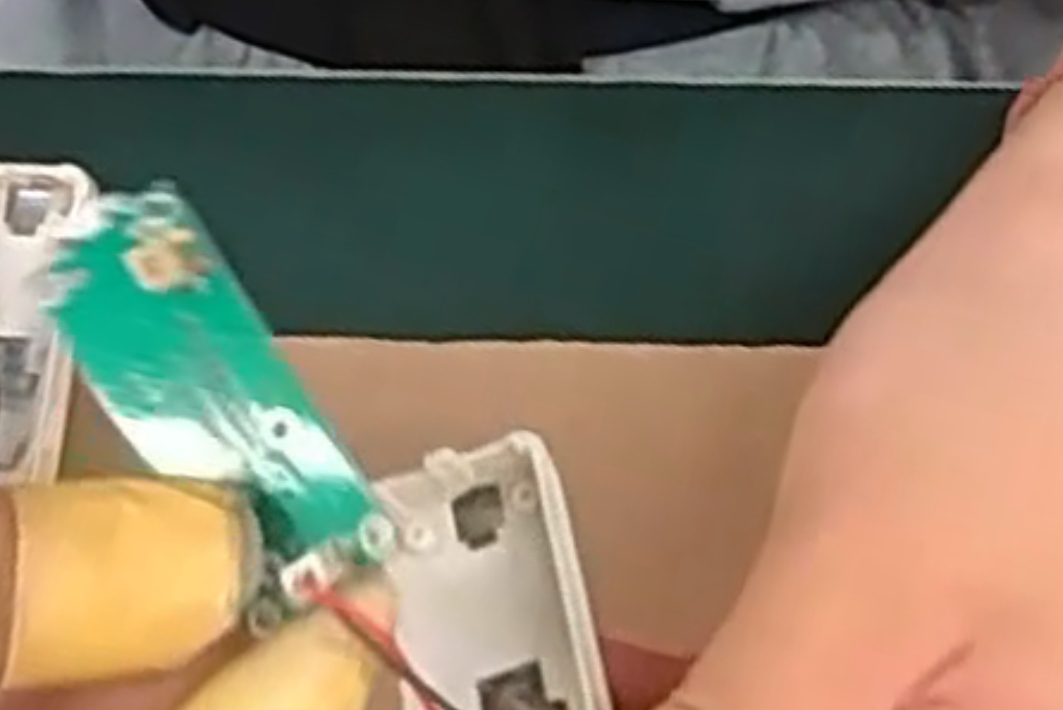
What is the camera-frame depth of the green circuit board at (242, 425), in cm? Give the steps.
Edge pixels: (82, 209), (327, 592)
Real span across the view ≈ 4.9 cm
Span in the image = √((327 - 82)² + (592 - 209)²) = 455 px
Focal length ≈ 1600 px
Depth = focal length · real span / span in the image = 1600 · 4.9 / 455 = 17.2 cm
